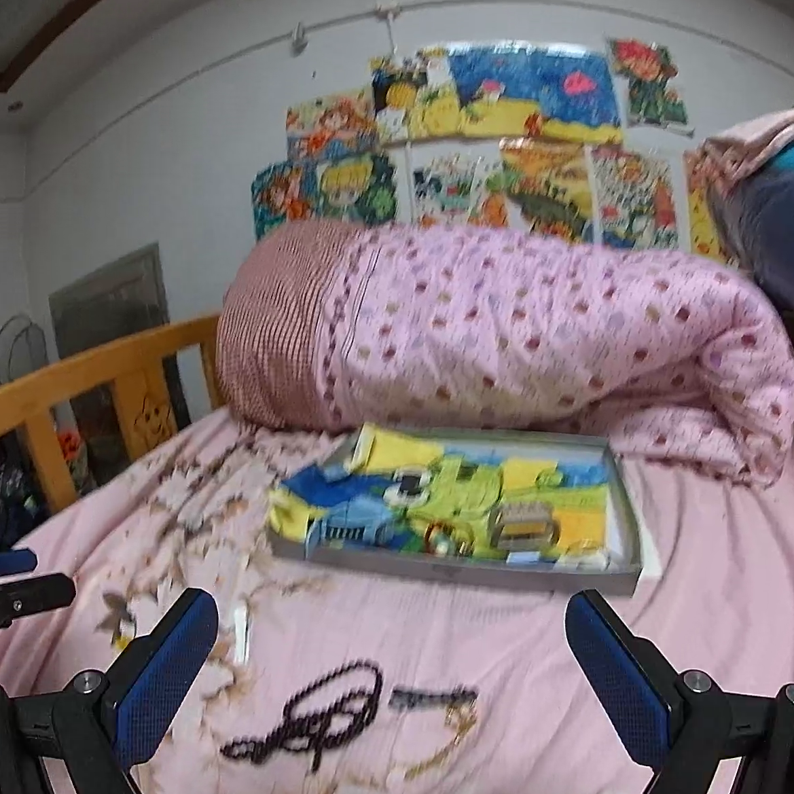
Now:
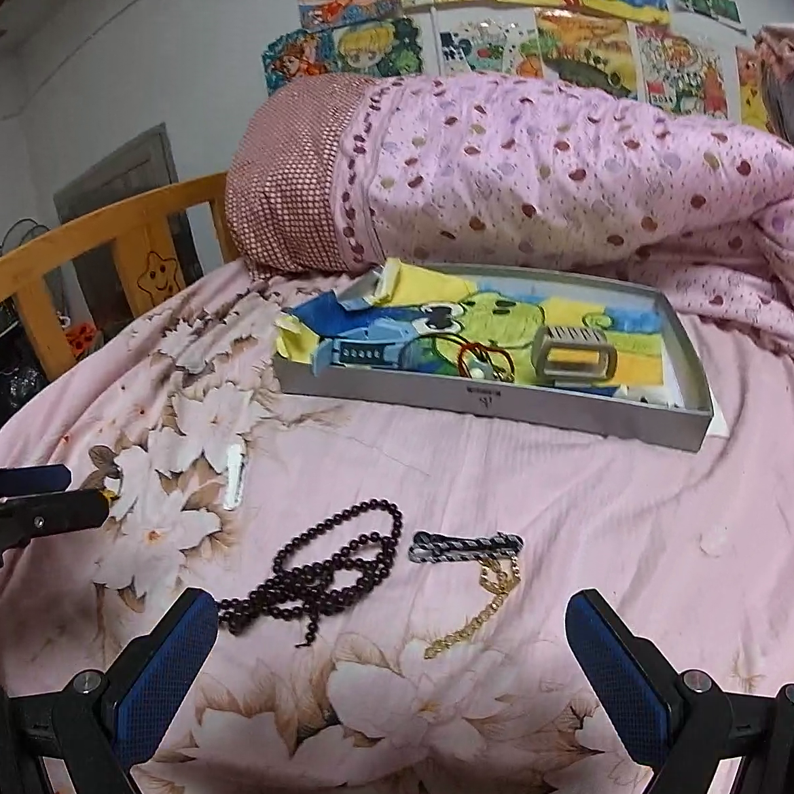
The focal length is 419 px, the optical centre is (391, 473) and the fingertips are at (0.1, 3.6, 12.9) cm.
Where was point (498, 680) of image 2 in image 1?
[461, 793]
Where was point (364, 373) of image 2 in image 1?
[347, 552]
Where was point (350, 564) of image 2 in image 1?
[343, 712]
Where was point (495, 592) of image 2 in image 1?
[457, 730]
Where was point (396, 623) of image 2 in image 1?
[382, 755]
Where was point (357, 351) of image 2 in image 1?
[341, 531]
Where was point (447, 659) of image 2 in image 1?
[422, 780]
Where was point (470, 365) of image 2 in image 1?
[435, 542]
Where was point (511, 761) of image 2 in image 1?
out of view
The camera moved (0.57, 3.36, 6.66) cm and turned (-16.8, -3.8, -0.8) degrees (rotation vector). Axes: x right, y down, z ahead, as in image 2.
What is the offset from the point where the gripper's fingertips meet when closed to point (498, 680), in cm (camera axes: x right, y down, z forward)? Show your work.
Same point in image 1: (461, 793)
Lens distortion: too large to triangulate
Estimated depth ≈ 15.6 cm
Right of the camera ≈ 4.5 cm
Down from the camera ≈ 8.7 cm
Offset = (right, down, depth) − fingertips = (4.5, 8.7, 15.6) − (0.1, 3.6, 12.9) = (4.4, 5.1, 2.7) cm
Between the fingers? no
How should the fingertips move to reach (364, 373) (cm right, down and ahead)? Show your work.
Same point in image 1: (347, 552)
Lens distortion: small
Without the rotation = (347, 552) rotated by (16.8, 3.8, 0.8) degrees = (375, 428)
Parallax in y = 428 − 373 = 55 px
Pixels from centre = 428 − 473 = -45 px
Depth = (focal length × move down − pixels from centre × move ahead) / parallax = (419 × 3.36 − (-45) × 6.66) / 55 = (1407.84 − (-299.7)) / 55 = 1707.54 / 55 = 31.0 cm
Right of the camera = (x − centre x) × depth / focal length = (364 − 391) × 31.0 / 419 = -2.0 cm
Down from the camera = (y − centre y) × depth / focal length = (373 − 473) × 31.0 / 419 = -7.4 cm
Offset = (right, down, depth) − fingertips = (-2.0, -7.4, 31.0) − (0.1, 3.6, 12.9) = (-2.1, -11.0, 18.1) cm
Between the fingers? no
